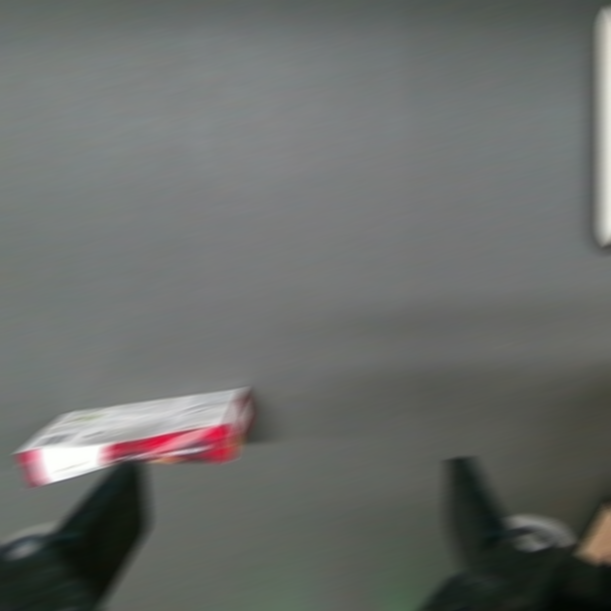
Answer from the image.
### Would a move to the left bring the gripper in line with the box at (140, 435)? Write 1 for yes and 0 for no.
1

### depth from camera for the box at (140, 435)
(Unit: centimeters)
The estimated depth of the box at (140, 435) from the camera is 51.8 cm.

